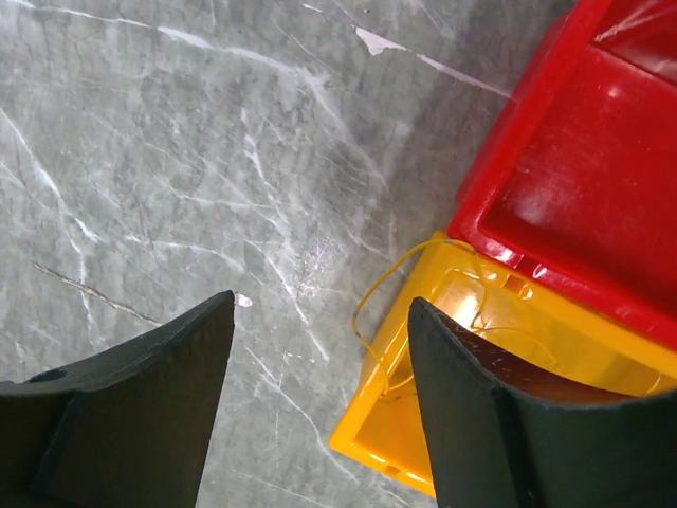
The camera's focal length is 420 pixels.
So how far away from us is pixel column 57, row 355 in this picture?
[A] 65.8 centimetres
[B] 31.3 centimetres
B
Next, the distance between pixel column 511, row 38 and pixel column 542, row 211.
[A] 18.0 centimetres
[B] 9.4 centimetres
B
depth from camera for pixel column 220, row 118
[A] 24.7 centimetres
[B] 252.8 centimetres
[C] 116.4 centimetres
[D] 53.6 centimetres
A
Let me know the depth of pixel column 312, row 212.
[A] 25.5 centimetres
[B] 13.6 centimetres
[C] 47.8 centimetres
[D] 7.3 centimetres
A
